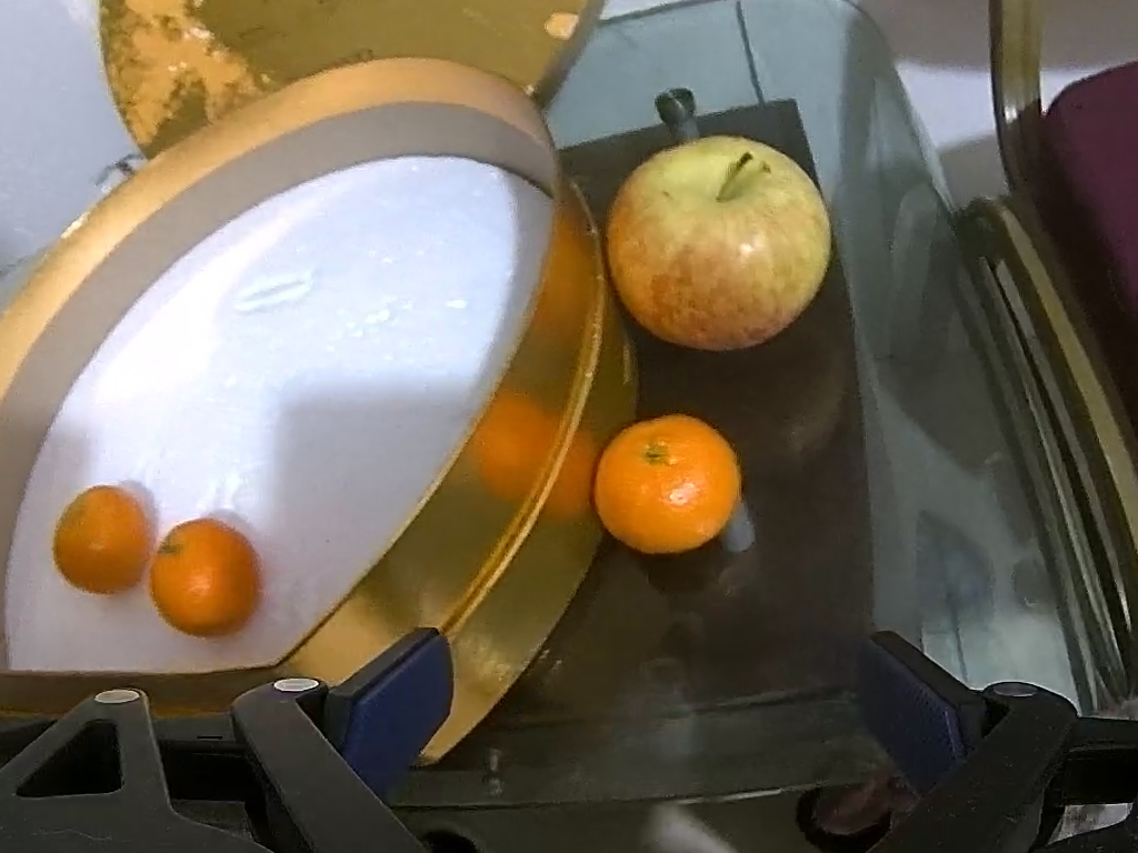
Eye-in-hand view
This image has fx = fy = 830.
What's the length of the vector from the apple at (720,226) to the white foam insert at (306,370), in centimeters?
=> roughly 20.1cm
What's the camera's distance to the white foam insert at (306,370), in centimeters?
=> The camera is 34.8cm from the white foam insert at (306,370).
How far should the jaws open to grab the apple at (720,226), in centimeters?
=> Best guess: 7.7cm.
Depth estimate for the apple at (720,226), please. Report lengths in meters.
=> It's about 0.261m away.
